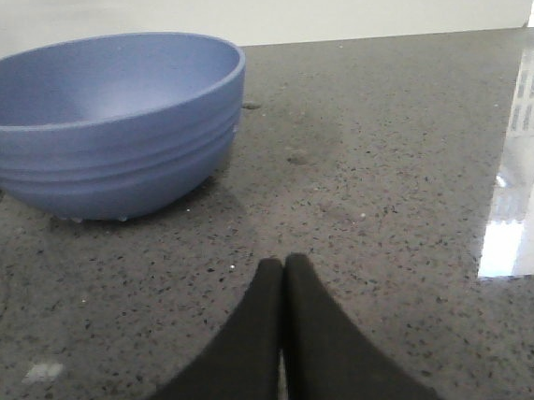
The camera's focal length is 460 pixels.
**Would lining up on the light blue bowl seen at 108,126 mean heading right?
1) Yes 2) No**
2

**please estimate depth for the light blue bowl seen at 108,126
1) 35.7cm 2) 25.4cm 3) 18.1cm**
3

**Up or down, in the image from the gripper's camera, to point the fingers at the light blue bowl seen at 108,126?
1) down 2) up**
2

